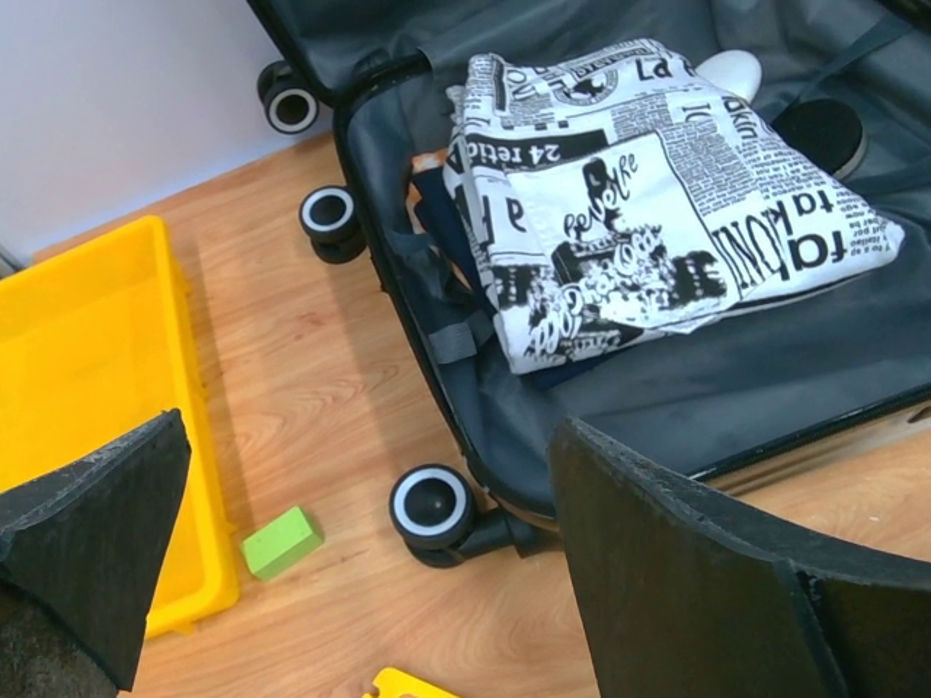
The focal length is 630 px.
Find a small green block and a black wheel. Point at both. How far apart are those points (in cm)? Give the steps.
Small green block: pixel (287, 538), depth ≈ 42.7 cm
Black wheel: pixel (432, 508), depth ≈ 38.9 cm
Difference across the image ≈ 10.0 cm
Depth difference = 42.7 − 38.9 = 3.8 cm
Straight-line distance = √(difference across the image² + depth difference²) = √(10.0² + 3.8²) = 10.7 cm
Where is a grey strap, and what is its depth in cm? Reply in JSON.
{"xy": [458, 341], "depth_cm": 39.2}
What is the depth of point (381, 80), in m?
0.528
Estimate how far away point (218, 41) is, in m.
0.585
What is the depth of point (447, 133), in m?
0.551
